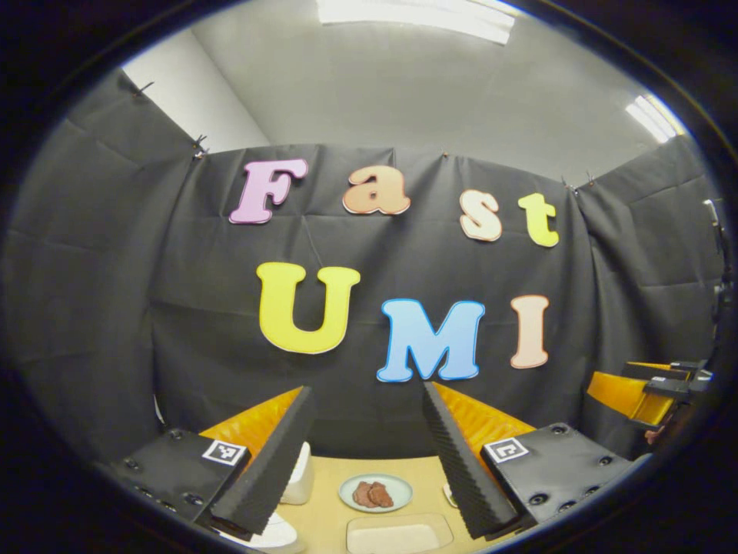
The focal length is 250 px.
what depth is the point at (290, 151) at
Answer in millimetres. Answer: 957 mm
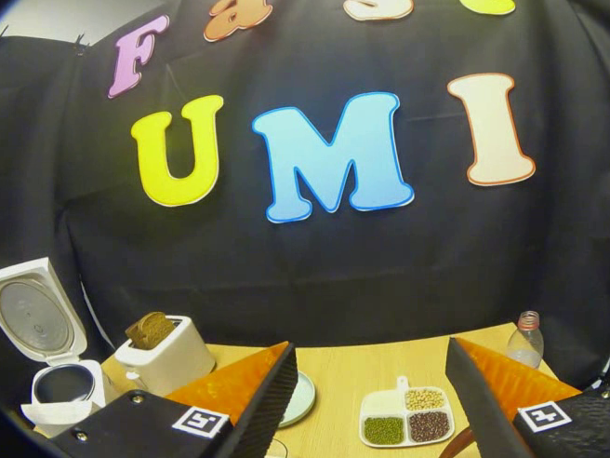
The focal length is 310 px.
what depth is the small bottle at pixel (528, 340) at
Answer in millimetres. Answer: 360 mm
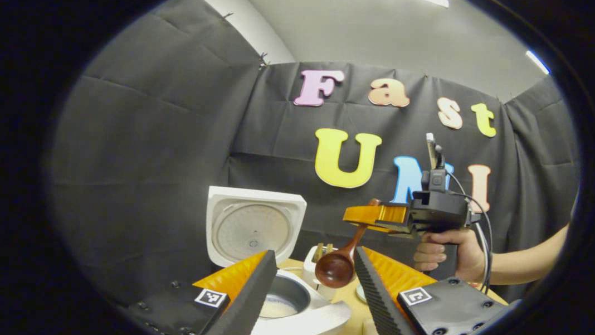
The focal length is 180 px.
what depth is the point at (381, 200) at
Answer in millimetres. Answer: 817 mm
